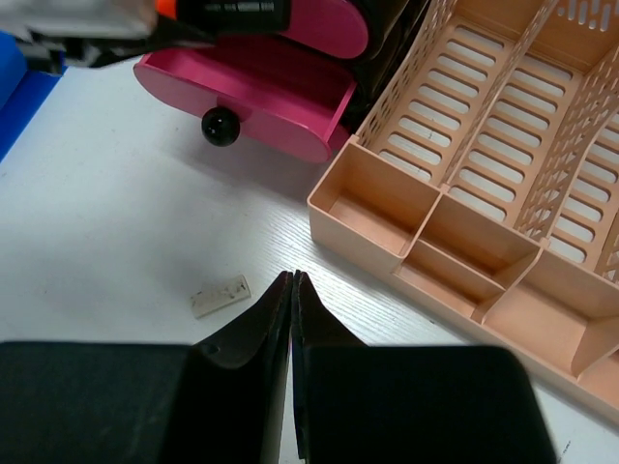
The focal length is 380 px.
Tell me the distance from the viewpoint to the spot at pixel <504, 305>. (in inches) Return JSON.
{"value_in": 12.7}
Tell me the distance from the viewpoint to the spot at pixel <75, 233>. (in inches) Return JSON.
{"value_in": 14.8}
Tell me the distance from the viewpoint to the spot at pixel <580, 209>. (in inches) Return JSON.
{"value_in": 14.4}
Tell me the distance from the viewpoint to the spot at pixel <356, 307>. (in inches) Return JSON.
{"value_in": 13.5}
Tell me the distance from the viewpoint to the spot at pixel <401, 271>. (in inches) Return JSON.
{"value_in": 13.6}
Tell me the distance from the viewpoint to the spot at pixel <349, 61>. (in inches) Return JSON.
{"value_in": 10.7}
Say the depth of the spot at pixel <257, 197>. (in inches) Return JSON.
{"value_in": 15.0}
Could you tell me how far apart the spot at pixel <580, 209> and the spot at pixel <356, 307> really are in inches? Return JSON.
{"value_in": 9.5}
